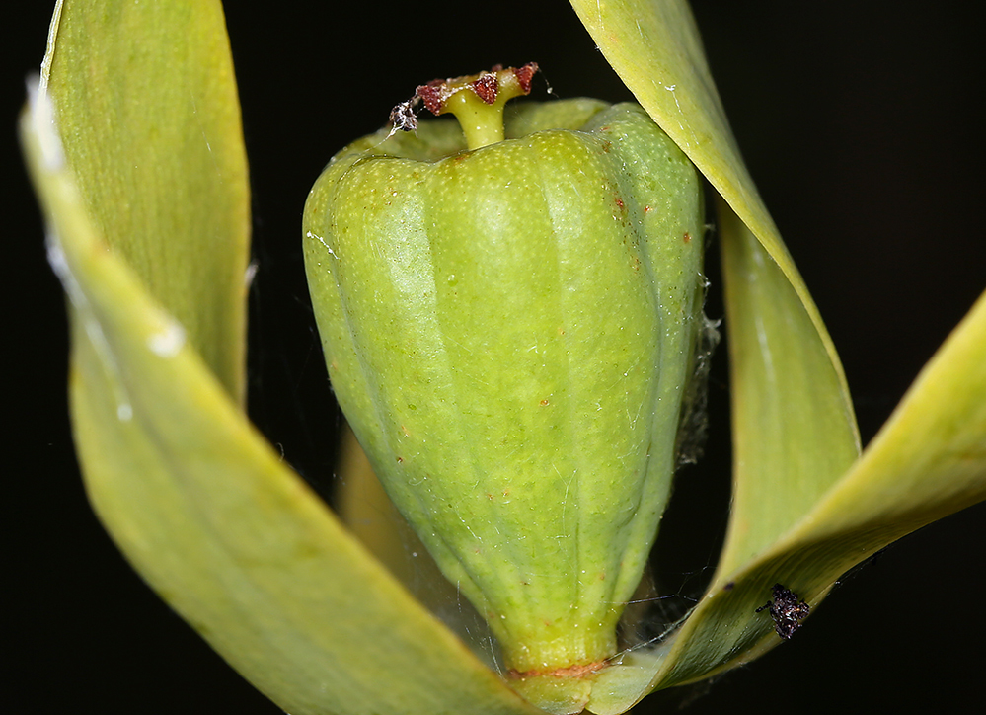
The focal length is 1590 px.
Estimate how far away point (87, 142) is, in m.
0.06
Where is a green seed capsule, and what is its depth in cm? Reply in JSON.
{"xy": [515, 347], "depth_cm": 6.2}
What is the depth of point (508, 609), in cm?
6.7
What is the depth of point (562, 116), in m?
0.07
